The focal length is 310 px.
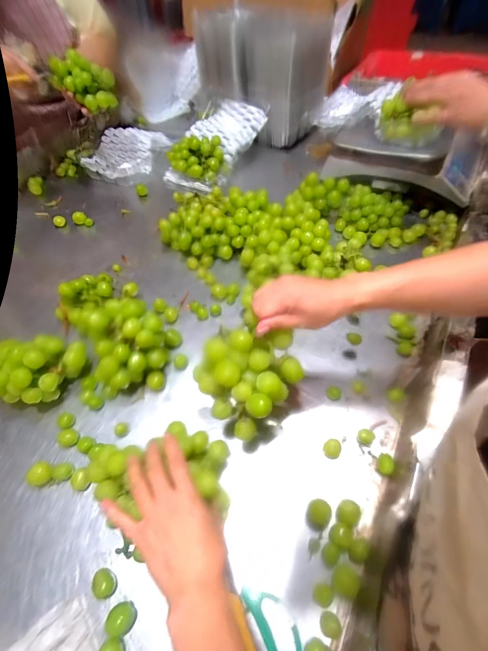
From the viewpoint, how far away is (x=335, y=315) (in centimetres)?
35.2

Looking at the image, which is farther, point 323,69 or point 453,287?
point 323,69

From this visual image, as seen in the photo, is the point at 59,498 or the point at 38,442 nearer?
the point at 59,498

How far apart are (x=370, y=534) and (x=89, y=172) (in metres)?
0.963

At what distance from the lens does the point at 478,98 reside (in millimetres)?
459

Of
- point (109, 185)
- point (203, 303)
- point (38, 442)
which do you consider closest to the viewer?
point (38, 442)

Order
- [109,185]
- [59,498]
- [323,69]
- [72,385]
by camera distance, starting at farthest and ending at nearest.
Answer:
[323,69] > [109,185] > [72,385] > [59,498]

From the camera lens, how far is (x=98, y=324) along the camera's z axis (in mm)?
452

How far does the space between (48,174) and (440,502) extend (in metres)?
1.029

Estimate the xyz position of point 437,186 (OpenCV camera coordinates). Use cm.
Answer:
(41.2, -29.7, 66.3)

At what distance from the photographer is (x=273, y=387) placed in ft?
1.132

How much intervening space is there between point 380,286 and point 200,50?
820 mm

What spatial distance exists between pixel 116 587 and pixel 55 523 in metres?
0.112

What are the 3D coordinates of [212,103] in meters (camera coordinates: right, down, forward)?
(-0.079, -0.549, 0.770)

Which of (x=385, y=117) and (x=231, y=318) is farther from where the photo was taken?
(x=385, y=117)

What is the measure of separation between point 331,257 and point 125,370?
0.390m

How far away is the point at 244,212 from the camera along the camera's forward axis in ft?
2.007

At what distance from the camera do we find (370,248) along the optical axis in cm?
67.1

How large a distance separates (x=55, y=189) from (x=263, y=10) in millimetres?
761

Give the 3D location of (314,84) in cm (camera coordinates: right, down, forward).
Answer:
(23.6, -80.5, 104.2)

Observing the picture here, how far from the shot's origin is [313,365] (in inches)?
19.66

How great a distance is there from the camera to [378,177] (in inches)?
27.89

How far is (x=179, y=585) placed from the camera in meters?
0.267
